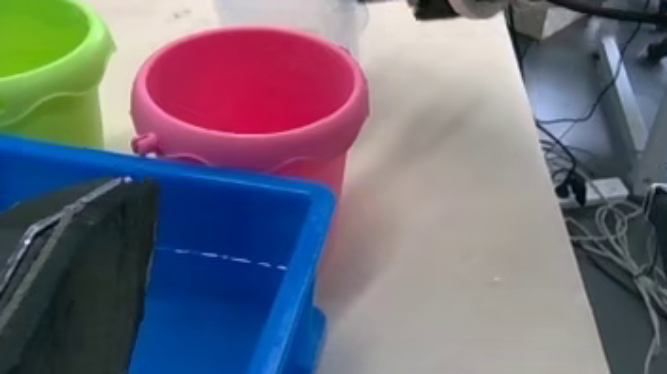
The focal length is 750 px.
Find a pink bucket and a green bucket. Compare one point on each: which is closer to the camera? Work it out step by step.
Pink bucket: at (265, 99), depth: about 40.7 cm
Green bucket: at (31, 87), depth: about 34.0 cm
Depths: 34.0 < 40.7
Closer: green bucket
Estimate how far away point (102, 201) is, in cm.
8.1
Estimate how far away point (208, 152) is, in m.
0.32
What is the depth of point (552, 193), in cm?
45.3
